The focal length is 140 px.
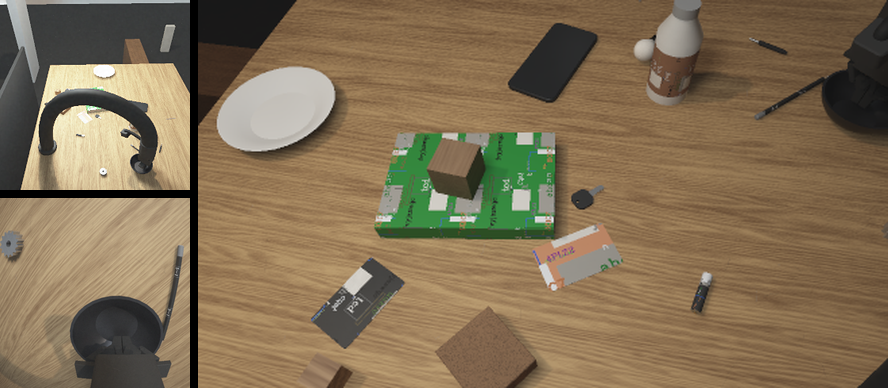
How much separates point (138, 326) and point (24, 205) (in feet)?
0.706

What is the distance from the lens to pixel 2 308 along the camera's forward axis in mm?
195

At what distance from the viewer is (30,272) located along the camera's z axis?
16.7 centimetres

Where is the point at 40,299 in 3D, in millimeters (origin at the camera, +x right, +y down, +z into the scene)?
(-73, 8, 177)

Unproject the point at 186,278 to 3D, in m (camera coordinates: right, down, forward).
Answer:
(0.109, -0.018, 0.139)

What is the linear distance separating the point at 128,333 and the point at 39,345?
145 mm

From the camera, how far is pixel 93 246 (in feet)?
0.477

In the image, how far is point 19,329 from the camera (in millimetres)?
203

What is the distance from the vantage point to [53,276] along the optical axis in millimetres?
164

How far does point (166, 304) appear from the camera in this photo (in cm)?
15.4

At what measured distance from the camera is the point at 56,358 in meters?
0.212

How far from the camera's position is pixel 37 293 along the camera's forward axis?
17.5cm

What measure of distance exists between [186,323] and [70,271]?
0.168 m

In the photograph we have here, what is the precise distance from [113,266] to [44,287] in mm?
90

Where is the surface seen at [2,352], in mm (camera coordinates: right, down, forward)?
(-205, 125, 238)

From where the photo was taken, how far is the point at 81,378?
223 mm
